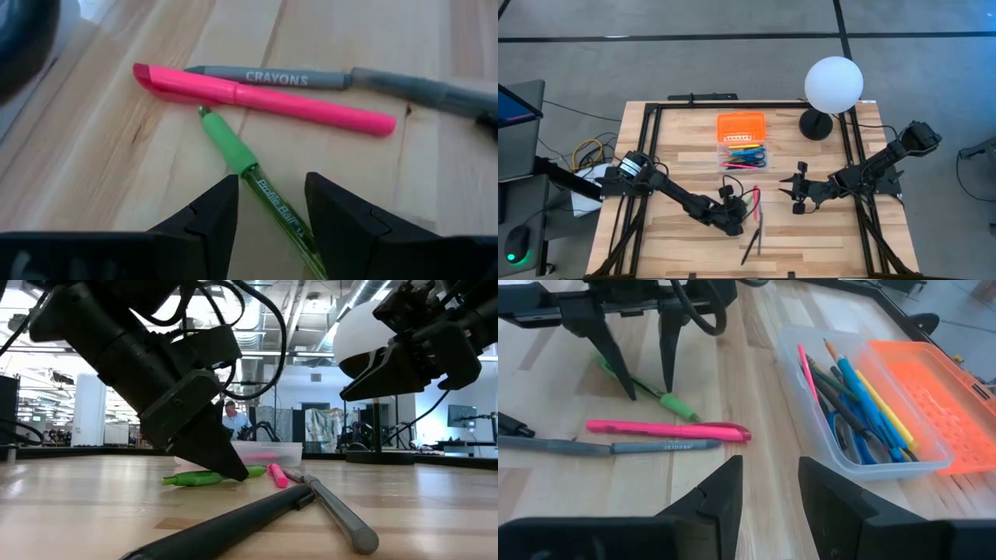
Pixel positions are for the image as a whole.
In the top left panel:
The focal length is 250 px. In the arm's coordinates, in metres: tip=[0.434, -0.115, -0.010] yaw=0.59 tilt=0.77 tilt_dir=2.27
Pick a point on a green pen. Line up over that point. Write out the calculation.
Green pen: at (234, 151)
Where the gripper would land: (273, 187)
Error right in the image: about -0.016 m
Error up in the image: about 0.013 m
Image right, in the arm's axes = (cos(yaw), sin(yaw)) = (cos(0.59), sin(0.59)) = (0.831, 0.556)
Image up, in the arm's axes = (-sin(yaw), cos(yaw)) = (-0.556, 0.831)
Move = error right * image right + error up * image up = -0.016 * (0.831, 0.556) + 0.013 * (-0.556, 0.831) = (-0.021, 0.002) m
New position = tip + move = (0.434, -0.115) + (-0.021, 0.002) = (0.413, -0.113) m
Distance to move = sqrt((-0.021)^2 + 0.002^2) = 0.021 m
Lined up before the move (within 0.02 m)? 0.021 >= 0.02, so no
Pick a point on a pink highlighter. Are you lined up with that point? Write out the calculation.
Pink highlighter: at (272, 99)
Where the gripper would land: (273, 187)
Error right in the image: about 0.001 m
Error up in the image: about 0.038 m
Image right, in the arm's axes = (cos(yaw), sin(yaw)) = (cos(0.59), sin(0.59)) = (0.831, 0.556)
Image up, in the arm's axes = (-sin(yaw), cos(yaw)) = (-0.556, 0.831)
Move = error right * image right + error up * image up = 0.001 * (0.831, 0.556) + 0.038 * (-0.556, 0.831) = (-0.020, 0.032) m
New position = tip + move = (0.434, -0.115) + (-0.020, 0.032) = (0.414, -0.083) m
Distance to move = sqrt((-0.020)^2 + 0.032^2) = 0.038 m
Lined up (within 0.02 m)? 0.038 >= 0.02, so no
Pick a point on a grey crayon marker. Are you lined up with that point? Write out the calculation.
Grey crayon marker: at (280, 78)
Where the gripper would land: (273, 187)
Error right in the image: about 0.006 m
Error up in the image: about 0.050 m
Image right, in the arm's axes = (cos(yaw), sin(yaw)) = (cos(0.59), sin(0.59)) = (0.831, 0.556)
Image up, in the arm's axes = (-sin(yaw), cos(yaw)) = (-0.556, 0.831)
Move = error right * image right + error up * image up = 0.006 * (0.831, 0.556) + 0.050 * (-0.556, 0.831) = (-0.023, 0.045) m
New position = tip + move = (0.434, -0.115) + (-0.023, 0.045) = (0.411, -0.070) m
Distance to move = sqrt((-0.023)^2 + 0.045^2) = 0.051 m
Lined up (within 0.02 m)? 0.051 >= 0.02, so no
